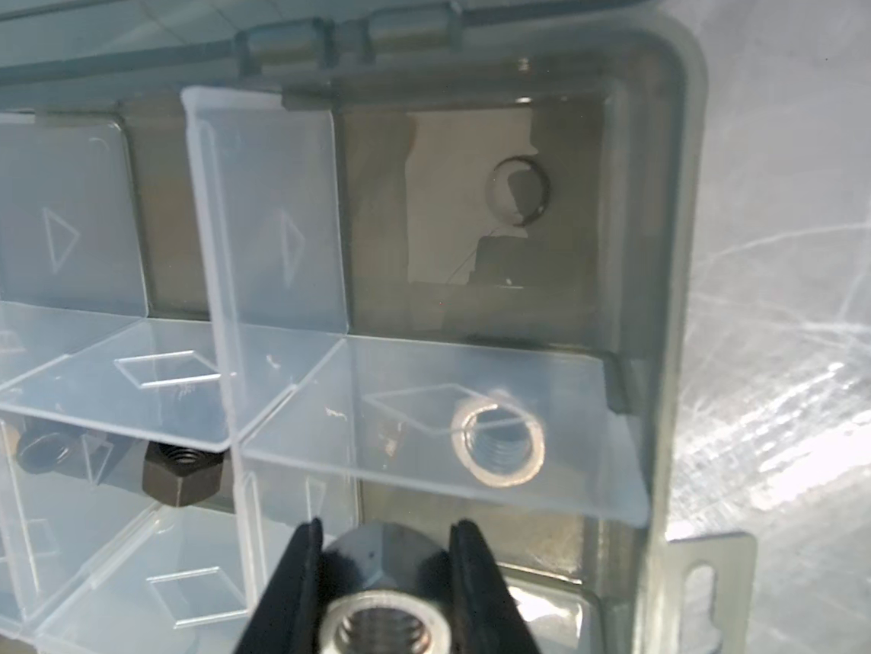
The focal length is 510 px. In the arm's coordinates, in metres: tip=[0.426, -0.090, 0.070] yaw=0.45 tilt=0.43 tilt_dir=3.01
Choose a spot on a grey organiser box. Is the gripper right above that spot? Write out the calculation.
Grey organiser box: pixel (668, 287)
Spot straight below the gripper: (381, 550)
Error right in the picture: about 0.043 m
Error up in the picture: about 0.049 m
Picture right, in the arm's axes = (cos(yaw), sin(yaw)) = (cos(0.45), sin(0.45)) = (0.900, 0.435)
Picture up, in the arm's axes = (-sin(yaw), cos(yaw)) = (-0.435, 0.900)
Move = error right * picture right + error up * picture up = 0.043 * (0.900, 0.435) + 0.049 * (-0.435, 0.900) = (0.017, 0.063) m
Goal = tip + move = (0.426, -0.090) + (0.017, 0.063) = (0.443, -0.027) m
Length of the move = sqrt(0.017^2 + 0.063^2) = 0.065 m
Lined up (within 0.02 m)? 0.065 >= 0.02, so no
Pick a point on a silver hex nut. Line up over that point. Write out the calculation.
Silver hex nut: pixel (388, 636)
Spot straight below the gripper: (381, 550)
Error right in the picture: about 0.005 m
Error up in the picture: about -0.009 m
Picture right, in the arm's axes = (cos(yaw), sin(yaw)) = (cos(0.45), sin(0.45)) = (0.900, 0.435)
Picture up, in the arm's axes = (-sin(yaw), cos(yaw)) = (-0.435, 0.900)
Move = error right * picture right + error up * picture up = 0.005 * (0.900, 0.435) + (-0.009) * (-0.435, 0.900) = (0.008, -0.006) m
Goal = tip + move = (0.426, -0.090) + (0.008, -0.006) = (0.434, -0.096) m
Length of the move = sqrt(0.008^2 + (-0.006)^2) = 0.010 m
Lined up already (within 0.02 m)? 0.010 < 0.02, so yes
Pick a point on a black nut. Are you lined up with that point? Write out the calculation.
Black nut: pixel (183, 470)
Spot straight below the gripper: (381, 550)
Error right in the picture: about -0.076 m
Error up in the picture: about -0.023 m (measured in the arm's xy plane; from this camera angle, the point appears above the landing spot)
Picture right, in the arm's axes = (cos(yaw), sin(yaw)) = (cos(0.45), sin(0.45)) = (0.900, 0.435)
Picture up, in the arm's axes = (-sin(yaw), cos(yaw)) = (-0.435, 0.900)
Move = error right * picture right + error up * picture up = -0.076 * (0.900, 0.435) + (-0.023) * (-0.435, 0.900) = (-0.058, -0.054) m
Goal = tip + move = (0.426, -0.090) + (-0.058, -0.054) = (0.368, -0.144) m
Length of the move = sqrt((-0.058)^2 + (-0.054)^2) = 0.079 m
Lined up (within 0.02 m)? 0.079 >= 0.02, so no
